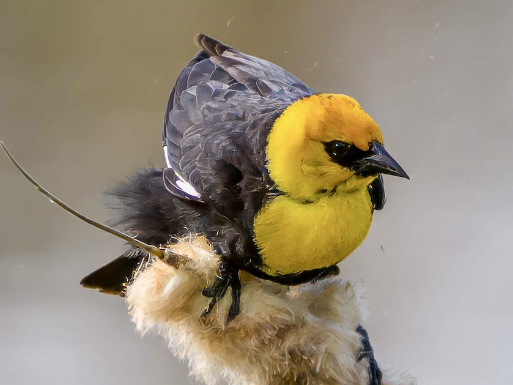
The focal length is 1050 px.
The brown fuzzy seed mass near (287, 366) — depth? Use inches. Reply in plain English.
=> Depth: 14.5 inches.
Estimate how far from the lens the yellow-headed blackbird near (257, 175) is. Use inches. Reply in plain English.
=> That's 15.2 inches.
